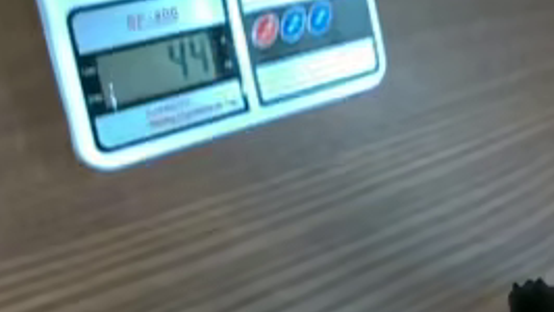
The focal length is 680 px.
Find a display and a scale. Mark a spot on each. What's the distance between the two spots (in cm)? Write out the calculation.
Display: pixel (159, 69), depth ~ 26.7 cm
Scale: pixel (209, 21), depth ~ 27.6 cm
Gap in the image plane ~ 2.8 cm
Depth gap = 27.6 - 26.7 = 0.9 cm
Distance = sqrt(gap in the image plane**2 + depth gap**2) = sqrt(2.8**2 + 0.9**2) = 2.9 cm
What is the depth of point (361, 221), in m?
0.316
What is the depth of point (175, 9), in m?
0.269
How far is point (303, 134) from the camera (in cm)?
31.0
